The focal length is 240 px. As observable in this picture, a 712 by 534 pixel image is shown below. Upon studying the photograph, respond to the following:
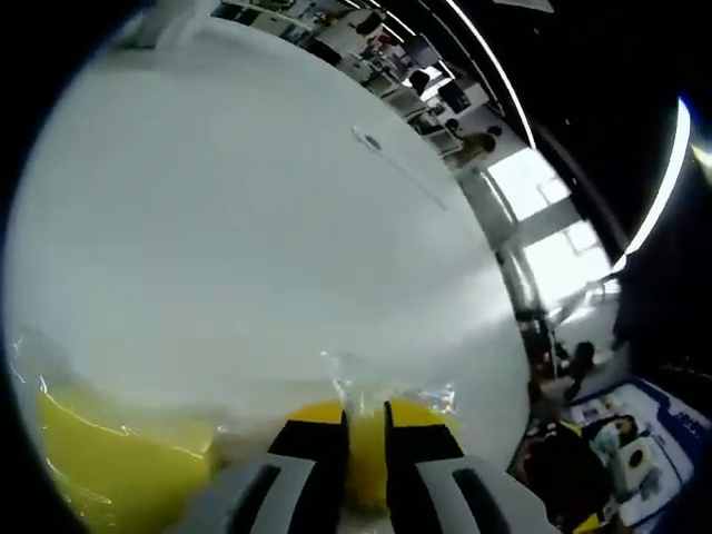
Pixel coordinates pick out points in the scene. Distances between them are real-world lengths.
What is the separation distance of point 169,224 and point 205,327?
0.205ft

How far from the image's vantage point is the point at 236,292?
11.3 centimetres

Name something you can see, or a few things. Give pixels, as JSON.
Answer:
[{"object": "yellow silicone block", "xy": [367, 473]}]

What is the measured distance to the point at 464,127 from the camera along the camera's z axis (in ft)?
15.225

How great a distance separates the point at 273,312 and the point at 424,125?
3291mm

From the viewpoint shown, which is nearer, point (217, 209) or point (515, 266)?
point (217, 209)

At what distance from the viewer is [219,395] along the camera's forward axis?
0.281 feet

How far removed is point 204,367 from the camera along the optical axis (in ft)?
0.281

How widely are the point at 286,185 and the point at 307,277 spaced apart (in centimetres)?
8.3

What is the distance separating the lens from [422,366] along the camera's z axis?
20.7 cm

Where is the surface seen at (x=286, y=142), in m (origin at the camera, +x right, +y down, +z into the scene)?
(-0.080, -0.145, 0.190)

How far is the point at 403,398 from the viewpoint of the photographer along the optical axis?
0.562 feet

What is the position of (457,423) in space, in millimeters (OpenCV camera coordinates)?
(98, 146, 215)

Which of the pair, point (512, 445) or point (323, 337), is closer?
point (323, 337)

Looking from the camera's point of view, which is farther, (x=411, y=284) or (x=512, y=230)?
(x=512, y=230)

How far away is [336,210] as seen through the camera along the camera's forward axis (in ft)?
0.670

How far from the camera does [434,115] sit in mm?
2603

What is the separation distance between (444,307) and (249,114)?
320 mm
